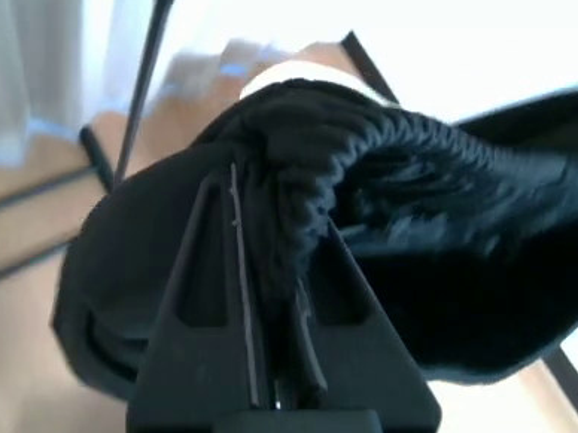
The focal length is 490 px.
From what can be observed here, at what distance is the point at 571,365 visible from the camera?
159.8 cm

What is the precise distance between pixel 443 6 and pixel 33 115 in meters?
1.14

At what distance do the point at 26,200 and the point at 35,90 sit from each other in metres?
0.28

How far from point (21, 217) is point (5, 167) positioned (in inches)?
5.69

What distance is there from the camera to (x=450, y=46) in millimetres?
1432

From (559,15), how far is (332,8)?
0.58 meters

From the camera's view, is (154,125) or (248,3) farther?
(154,125)

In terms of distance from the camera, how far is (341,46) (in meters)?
1.73

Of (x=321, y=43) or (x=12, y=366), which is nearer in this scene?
(x=12, y=366)

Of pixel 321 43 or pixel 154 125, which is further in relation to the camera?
pixel 321 43

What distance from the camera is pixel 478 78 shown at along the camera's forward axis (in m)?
1.41

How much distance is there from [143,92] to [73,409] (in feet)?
2.42

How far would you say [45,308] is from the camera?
1085 millimetres

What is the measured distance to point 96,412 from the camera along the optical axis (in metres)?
1.07

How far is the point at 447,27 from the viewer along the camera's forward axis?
1.41 metres

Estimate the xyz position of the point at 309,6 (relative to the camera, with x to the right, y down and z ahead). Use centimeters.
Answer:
(5.4, -60.0, 139.4)

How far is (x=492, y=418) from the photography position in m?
1.51

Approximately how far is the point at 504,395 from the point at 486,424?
0.11 metres

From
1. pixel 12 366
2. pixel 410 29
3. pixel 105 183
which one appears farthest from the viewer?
pixel 410 29

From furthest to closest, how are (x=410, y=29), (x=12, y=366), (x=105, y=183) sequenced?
(x=410, y=29) > (x=105, y=183) > (x=12, y=366)

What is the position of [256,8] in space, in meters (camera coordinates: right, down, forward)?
(-0.083, -0.532, 1.226)

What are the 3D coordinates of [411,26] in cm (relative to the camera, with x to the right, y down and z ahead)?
(35.8, -56.8, 149.6)

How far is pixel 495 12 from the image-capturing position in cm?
130.0
